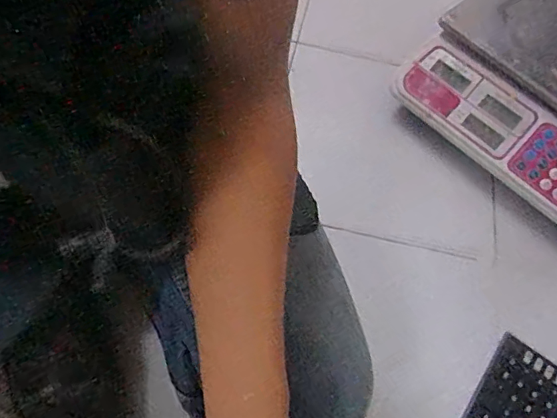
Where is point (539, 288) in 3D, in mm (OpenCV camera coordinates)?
(309, 93, 569)

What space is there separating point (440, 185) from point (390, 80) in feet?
0.52

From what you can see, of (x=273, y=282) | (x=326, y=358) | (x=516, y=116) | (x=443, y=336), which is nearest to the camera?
(x=273, y=282)

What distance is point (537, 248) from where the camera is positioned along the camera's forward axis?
1.935 feet

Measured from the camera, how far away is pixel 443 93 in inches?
24.67

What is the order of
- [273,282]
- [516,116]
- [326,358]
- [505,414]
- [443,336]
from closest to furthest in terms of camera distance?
1. [273,282]
2. [326,358]
3. [505,414]
4. [443,336]
5. [516,116]

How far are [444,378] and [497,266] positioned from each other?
166 millimetres

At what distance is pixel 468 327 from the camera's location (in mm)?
538

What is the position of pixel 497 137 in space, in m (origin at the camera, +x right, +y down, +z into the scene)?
(0.278, -0.090, 0.602)

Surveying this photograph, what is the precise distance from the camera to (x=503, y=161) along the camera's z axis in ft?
1.96

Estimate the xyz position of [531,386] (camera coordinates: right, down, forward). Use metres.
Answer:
(0.261, 0.180, 0.498)

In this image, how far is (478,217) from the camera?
0.61 m

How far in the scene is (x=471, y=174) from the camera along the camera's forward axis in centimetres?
62.0

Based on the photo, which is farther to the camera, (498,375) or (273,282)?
(498,375)

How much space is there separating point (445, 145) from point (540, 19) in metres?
0.23

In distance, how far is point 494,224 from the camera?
608mm

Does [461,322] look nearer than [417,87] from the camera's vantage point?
Yes

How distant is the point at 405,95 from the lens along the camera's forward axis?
0.65m

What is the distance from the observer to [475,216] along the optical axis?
0.61 meters

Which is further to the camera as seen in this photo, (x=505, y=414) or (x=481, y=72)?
(x=481, y=72)

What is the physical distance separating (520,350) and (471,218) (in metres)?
0.17

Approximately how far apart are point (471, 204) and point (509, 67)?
0.18m

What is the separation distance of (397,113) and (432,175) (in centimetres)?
9.7
